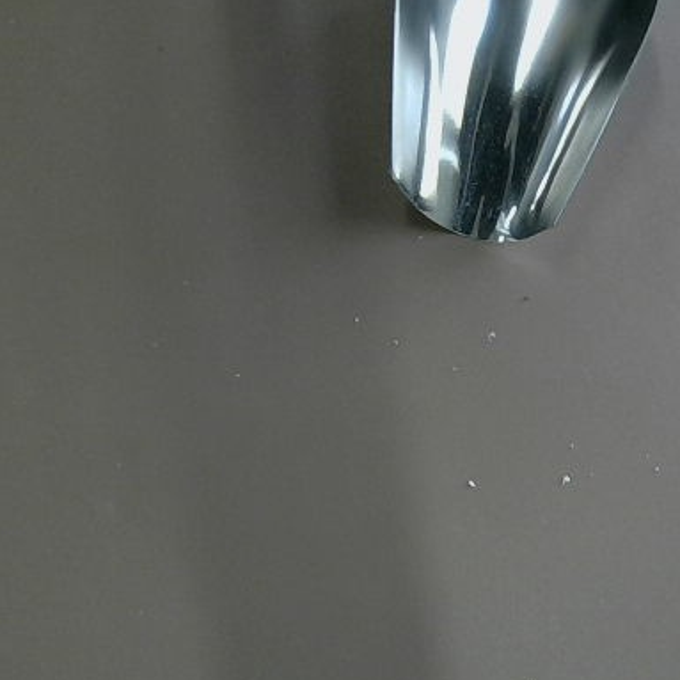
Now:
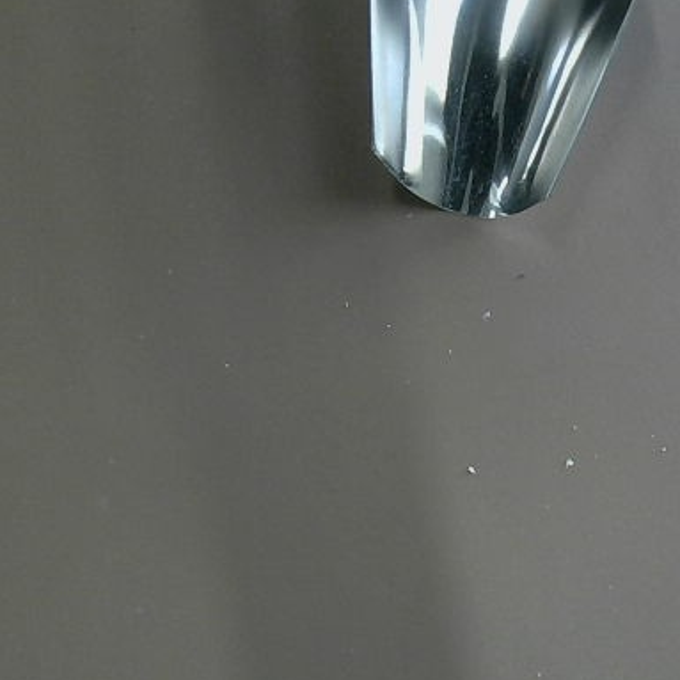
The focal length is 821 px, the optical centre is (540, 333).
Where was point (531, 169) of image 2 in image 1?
[540, 198]
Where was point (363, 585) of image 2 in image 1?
[361, 593]
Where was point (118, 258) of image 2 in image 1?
[135, 268]
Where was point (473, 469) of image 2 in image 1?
[473, 483]
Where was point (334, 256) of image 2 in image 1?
[346, 274]
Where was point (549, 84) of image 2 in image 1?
[560, 118]
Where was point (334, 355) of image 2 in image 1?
[342, 369]
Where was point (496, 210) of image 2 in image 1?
[504, 235]
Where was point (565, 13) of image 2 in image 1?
[577, 52]
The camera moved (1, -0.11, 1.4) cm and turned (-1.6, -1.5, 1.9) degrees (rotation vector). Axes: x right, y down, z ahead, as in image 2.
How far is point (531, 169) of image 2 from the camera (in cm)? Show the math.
Same point in image 1: (540, 198)
Lens distortion: small
Corrected for the turn = (540, 198) rotated by (1.6, 1.5, -1.9) degrees = (557, 174)
Shift in x = 557 − 531 = 26 px
Pixels from centre = 557 − 540 = 17 px
Depth = (focal length × move right − pixels from centre × move ahead) ÷ shift = (821 × 1 − 17 × 1.4) ÷ 26 = (821 − 23.8) ÷ 26 = 797.2 ÷ 26 = 30.7 cm
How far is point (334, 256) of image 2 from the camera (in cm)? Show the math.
Same point in image 1: (346, 274)
Lens distortion: small
Corrected for the turn = (346, 274) rotated by (1.6, 1.5, -1.9) degrees = (366, 257)
Shift in x = 366 − 334 = 32 px
Pixels from centre = 366 − 540 = -174 px
Depth = (focal length × move right − pixels from centre × move ahead) ÷ shift = (821 × 1 − (-174) × 1.4) ÷ 32 = (821 − (-243.6)) ÷ 32 = 1064.6 ÷ 32 = 33.3 cm
